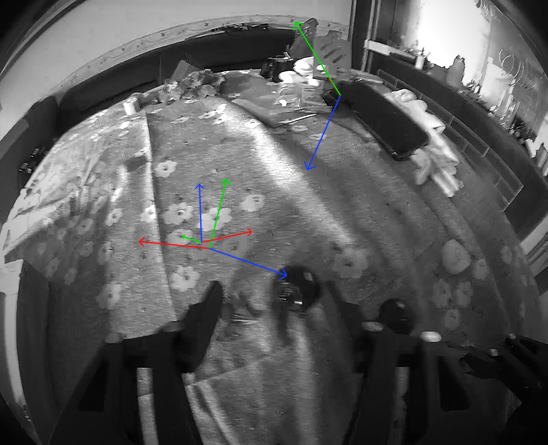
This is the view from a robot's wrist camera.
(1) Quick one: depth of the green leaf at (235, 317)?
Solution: 11.9cm
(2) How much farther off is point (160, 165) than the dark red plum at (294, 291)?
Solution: 7.9cm
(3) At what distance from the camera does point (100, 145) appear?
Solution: 24.3cm
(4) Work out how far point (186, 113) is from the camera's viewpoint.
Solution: 27.5cm
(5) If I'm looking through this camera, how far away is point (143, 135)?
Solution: 23.8cm
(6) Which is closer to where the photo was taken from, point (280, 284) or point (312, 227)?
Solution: Point (280, 284)
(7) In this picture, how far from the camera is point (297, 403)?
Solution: 8.9cm
